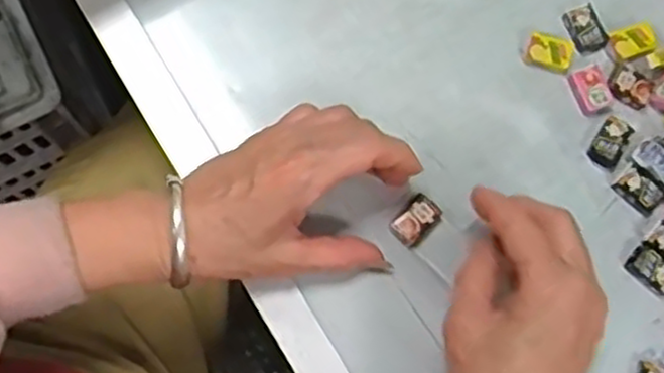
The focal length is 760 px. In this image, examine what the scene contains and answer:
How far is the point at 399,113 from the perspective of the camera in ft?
1.419

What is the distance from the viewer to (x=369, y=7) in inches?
17.44

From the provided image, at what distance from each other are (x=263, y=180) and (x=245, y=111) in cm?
7.9

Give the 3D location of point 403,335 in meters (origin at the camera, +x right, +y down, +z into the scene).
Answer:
(0.038, 0.079, 0.399)

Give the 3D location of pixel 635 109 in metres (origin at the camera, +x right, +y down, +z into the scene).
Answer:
(0.174, -0.044, 0.434)

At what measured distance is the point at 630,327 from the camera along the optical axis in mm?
416

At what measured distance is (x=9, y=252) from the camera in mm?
335

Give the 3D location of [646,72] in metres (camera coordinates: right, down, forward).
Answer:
(0.181, -0.066, 0.436)

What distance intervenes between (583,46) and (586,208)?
0.094m

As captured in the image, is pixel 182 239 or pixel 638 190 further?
pixel 638 190

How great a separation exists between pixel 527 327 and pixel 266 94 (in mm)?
194

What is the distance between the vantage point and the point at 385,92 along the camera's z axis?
434mm

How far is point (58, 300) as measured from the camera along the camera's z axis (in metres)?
0.349

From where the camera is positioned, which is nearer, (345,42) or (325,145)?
(325,145)

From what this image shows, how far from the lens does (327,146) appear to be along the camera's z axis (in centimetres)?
36.3

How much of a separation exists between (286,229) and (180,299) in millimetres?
153

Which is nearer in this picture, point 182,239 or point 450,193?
point 182,239

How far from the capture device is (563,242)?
351mm

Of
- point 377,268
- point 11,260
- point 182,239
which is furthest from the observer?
point 377,268

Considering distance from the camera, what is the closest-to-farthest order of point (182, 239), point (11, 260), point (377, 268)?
point (11, 260) < point (182, 239) < point (377, 268)

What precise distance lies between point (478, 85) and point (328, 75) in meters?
0.087

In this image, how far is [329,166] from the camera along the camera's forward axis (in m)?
0.359

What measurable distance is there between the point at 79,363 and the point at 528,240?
0.863 feet
